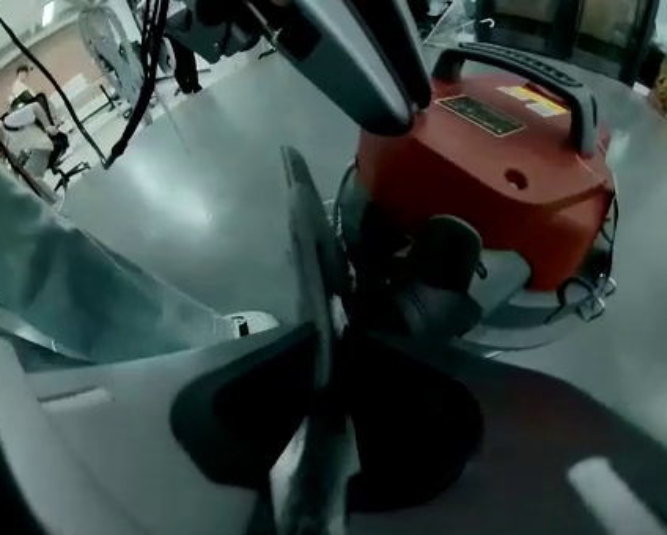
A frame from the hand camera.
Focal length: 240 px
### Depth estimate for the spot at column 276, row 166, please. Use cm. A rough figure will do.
About 90 cm

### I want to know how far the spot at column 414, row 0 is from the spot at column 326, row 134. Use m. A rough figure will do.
About 2.29 m

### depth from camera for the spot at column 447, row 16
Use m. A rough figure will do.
About 1.15 m

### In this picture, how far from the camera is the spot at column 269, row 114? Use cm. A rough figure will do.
About 113 cm

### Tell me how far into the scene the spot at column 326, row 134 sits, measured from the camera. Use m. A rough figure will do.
About 0.94 m

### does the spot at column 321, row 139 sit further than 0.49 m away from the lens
Yep

